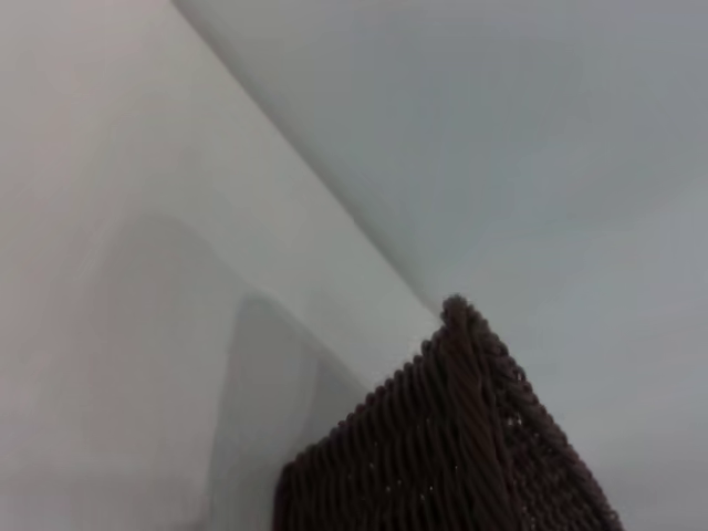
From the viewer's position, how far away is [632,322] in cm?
56.7

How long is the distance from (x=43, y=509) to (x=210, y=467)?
3.05 inches

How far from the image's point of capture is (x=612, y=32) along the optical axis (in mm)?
376

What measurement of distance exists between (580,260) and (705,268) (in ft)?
0.299

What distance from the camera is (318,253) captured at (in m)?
0.413

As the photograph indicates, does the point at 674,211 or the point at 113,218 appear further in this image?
the point at 674,211

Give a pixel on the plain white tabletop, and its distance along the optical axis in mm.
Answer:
(166, 332), 263 mm

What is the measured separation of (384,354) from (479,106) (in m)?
0.172

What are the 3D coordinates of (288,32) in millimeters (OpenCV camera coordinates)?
(-33, -133, 381)

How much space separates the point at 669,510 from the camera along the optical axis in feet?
2.729

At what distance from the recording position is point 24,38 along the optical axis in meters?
0.252

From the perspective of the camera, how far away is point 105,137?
0.889ft

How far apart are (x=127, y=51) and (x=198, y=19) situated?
0.081 metres

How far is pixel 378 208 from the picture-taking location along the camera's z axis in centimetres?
48.6

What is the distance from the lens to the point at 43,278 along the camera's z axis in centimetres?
22.0

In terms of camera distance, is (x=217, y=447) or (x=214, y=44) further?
(x=214, y=44)

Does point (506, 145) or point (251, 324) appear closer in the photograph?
point (251, 324)

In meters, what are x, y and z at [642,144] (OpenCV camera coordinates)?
(0.189, -0.080, 0.436)

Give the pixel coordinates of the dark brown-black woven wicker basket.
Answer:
(465, 454)
